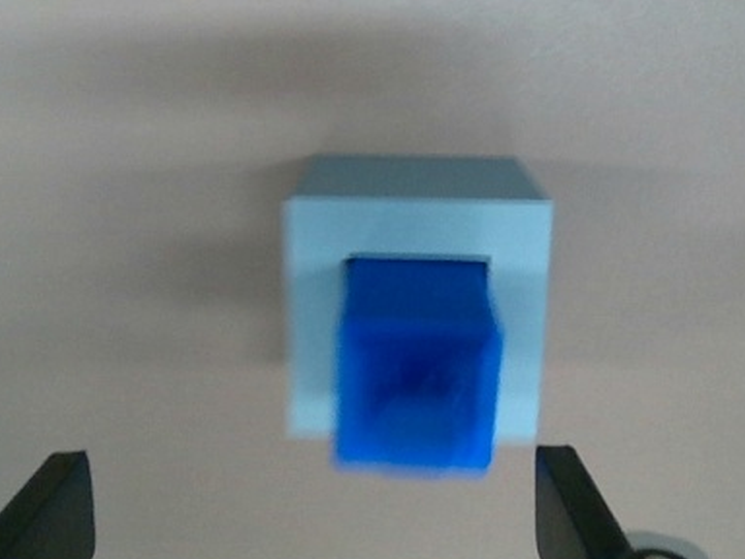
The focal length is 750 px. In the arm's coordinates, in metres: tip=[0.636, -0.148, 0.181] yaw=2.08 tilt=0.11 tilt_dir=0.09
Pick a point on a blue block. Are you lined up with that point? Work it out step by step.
Blue block: at (421, 334)
Going straight down, the gripper lands at: (343, 326)
Error right in the image ~ 0.022 m
Error up in the image ~ -0.001 m
Image right, in the arm's axes = (cos(yaw), sin(yaw)) = (cos(2.08), sin(2.08)) = (-0.487, 0.873)
Image up, in the arm's axes = (-sin(yaw), cos(yaw)) = (-0.873, -0.487)
Move = error right * image right + error up * image up = 0.022 * (-0.487, 0.873) + (-0.001) * (-0.873, -0.487) = (-0.010, 0.020) m
New position = tip + move = (0.636, -0.148) + (-0.010, 0.020) = (0.626, -0.128) m
Length of the move = sqrt((-0.010)**2 + 0.020**2) = 0.022 m
Lined up (within 0.02 m)? 0.022 >= 0.02, so no
